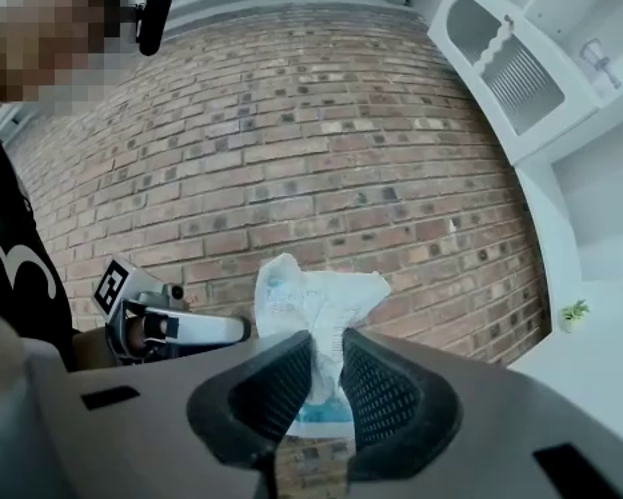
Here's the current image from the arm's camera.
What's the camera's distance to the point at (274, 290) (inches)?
4.9
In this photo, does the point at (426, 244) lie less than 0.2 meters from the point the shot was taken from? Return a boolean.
false
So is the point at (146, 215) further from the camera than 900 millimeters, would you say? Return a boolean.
false
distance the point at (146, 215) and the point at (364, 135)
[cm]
68.7
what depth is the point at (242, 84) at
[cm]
55.8
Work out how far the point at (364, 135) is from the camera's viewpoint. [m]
0.534
